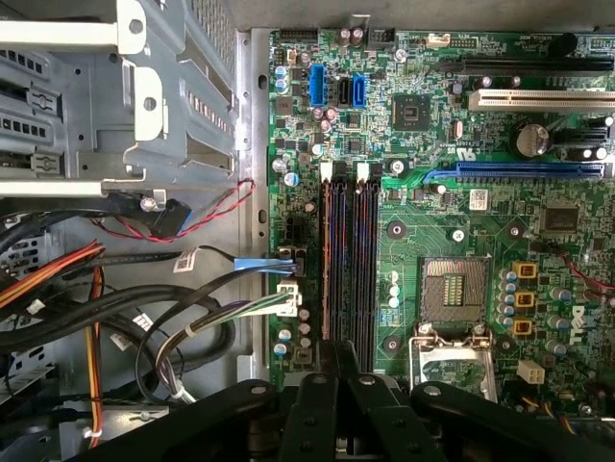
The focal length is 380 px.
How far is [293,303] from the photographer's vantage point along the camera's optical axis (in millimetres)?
219

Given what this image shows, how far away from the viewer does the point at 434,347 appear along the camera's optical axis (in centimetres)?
24.0

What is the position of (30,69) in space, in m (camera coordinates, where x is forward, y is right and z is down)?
(0.210, -0.156, -0.092)

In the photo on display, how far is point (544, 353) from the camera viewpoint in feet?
0.813

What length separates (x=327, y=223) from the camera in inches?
8.52

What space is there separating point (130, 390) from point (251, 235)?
11.8 centimetres

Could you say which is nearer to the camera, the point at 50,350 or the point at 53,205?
the point at 53,205

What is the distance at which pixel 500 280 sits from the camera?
243mm

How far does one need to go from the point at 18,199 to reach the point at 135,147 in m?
0.088

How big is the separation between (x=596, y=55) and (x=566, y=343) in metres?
0.180

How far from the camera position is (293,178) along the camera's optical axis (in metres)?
0.226

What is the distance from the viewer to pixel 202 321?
18.8cm

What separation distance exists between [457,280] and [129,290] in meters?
0.196

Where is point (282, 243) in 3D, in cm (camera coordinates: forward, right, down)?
(23.8, -1.6, 0.5)

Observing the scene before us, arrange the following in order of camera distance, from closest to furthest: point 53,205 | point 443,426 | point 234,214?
point 443,426, point 53,205, point 234,214

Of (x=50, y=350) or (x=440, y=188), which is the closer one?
(x=440, y=188)

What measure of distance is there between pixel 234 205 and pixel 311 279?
0.066 meters

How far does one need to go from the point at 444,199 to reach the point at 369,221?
0.163ft

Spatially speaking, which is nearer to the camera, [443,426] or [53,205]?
[443,426]

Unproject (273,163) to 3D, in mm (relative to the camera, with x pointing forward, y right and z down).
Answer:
(231, -21, -44)

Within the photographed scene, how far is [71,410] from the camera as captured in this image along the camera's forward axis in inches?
8.05

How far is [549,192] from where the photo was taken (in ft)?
0.779

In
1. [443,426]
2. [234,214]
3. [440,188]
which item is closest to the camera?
[443,426]
